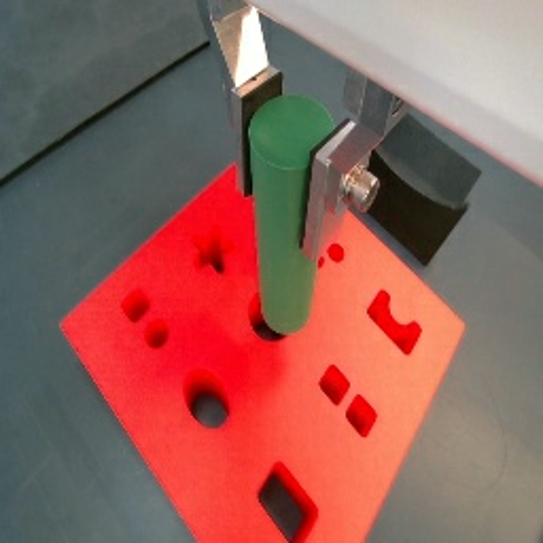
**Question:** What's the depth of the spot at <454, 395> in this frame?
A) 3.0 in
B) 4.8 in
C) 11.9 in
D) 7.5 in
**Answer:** C) 11.9 in

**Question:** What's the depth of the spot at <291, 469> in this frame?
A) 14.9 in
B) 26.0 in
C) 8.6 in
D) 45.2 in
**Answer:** C) 8.6 in

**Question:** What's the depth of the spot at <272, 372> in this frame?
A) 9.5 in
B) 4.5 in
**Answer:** A) 9.5 in

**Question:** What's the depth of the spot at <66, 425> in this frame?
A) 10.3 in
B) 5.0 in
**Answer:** A) 10.3 in

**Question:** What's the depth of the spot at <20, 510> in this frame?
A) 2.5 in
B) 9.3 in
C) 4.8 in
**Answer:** B) 9.3 in

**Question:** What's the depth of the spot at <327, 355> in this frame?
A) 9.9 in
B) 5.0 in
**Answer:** A) 9.9 in

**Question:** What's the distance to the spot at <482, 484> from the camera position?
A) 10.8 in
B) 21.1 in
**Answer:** A) 10.8 in

